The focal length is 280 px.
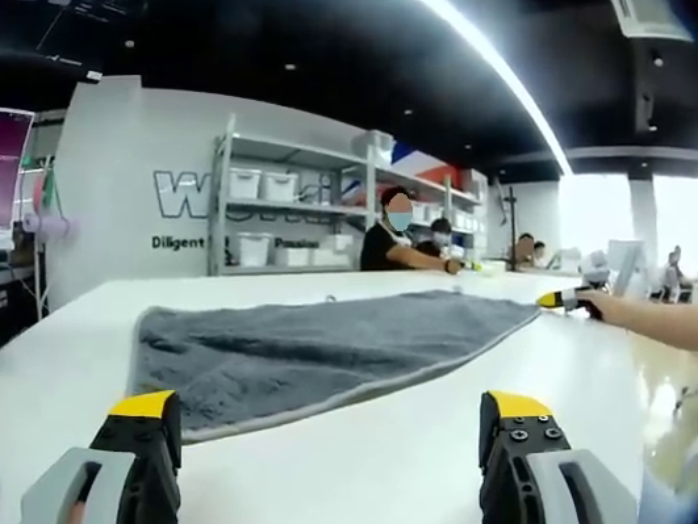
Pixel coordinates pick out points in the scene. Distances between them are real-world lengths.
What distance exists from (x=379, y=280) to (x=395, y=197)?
1.003 meters

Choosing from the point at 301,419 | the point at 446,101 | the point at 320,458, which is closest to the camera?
the point at 320,458

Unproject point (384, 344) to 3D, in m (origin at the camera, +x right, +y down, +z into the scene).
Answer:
(0.039, 0.088, 0.290)

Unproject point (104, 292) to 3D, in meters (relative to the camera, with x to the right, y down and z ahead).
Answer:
(-0.686, 0.077, 0.560)

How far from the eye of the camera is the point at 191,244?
240.1cm

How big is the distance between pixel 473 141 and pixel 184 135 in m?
4.095

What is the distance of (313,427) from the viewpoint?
161 millimetres

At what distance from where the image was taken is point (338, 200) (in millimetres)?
3414

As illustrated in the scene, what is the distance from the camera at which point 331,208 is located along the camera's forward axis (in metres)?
2.639

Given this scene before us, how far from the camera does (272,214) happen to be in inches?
114.81

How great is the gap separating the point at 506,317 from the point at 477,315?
63 mm

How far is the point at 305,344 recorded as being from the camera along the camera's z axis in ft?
0.826

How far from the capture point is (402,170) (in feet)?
13.896

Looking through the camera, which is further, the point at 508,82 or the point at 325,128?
the point at 325,128

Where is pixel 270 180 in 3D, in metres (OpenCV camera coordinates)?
(-0.659, -0.697, 2.236)

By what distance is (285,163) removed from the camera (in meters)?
2.933

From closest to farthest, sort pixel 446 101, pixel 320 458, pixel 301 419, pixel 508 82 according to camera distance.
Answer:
1. pixel 320 458
2. pixel 301 419
3. pixel 508 82
4. pixel 446 101

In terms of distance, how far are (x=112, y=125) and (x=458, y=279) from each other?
3115mm

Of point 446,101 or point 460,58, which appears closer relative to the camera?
point 460,58

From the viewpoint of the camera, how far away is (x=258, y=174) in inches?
84.98

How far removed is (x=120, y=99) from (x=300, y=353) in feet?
10.212

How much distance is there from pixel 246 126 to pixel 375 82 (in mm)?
1491

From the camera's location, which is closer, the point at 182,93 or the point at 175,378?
the point at 175,378
